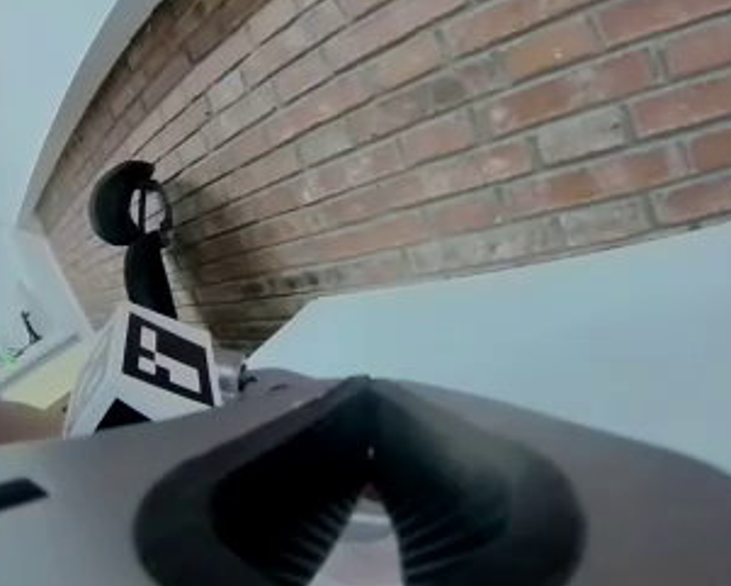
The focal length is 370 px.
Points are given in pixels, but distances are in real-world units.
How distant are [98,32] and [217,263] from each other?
1.819 feet

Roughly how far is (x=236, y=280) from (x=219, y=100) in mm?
406

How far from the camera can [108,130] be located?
2.769 ft

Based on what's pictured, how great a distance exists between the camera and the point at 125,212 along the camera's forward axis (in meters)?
0.64

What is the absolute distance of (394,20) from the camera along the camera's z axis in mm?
388

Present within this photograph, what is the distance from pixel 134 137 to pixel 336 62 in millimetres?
643

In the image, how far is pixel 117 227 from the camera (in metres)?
0.61

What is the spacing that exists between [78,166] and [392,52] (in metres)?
1.21

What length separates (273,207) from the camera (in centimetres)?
66.9

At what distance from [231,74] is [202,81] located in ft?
0.28

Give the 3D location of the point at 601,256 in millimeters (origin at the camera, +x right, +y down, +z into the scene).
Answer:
(298, -35, 413)

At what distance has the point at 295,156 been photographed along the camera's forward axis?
583 mm

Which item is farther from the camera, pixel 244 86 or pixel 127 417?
pixel 244 86

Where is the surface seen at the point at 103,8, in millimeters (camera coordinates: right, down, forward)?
(-488, -470, 452)

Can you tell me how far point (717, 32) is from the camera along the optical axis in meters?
0.22

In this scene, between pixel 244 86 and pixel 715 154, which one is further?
pixel 244 86

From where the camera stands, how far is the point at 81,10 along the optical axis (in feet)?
1.58

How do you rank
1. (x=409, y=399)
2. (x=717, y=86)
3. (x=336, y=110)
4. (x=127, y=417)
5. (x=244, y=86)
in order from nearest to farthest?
(x=409, y=399)
(x=127, y=417)
(x=717, y=86)
(x=336, y=110)
(x=244, y=86)

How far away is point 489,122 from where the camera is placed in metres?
0.41

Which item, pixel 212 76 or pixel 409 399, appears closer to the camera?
pixel 409 399

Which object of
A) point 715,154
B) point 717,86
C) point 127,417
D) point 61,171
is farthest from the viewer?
point 61,171

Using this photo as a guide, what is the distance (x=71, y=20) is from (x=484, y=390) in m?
0.97

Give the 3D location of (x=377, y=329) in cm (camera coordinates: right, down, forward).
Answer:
(1.7, 5.3, 53.6)
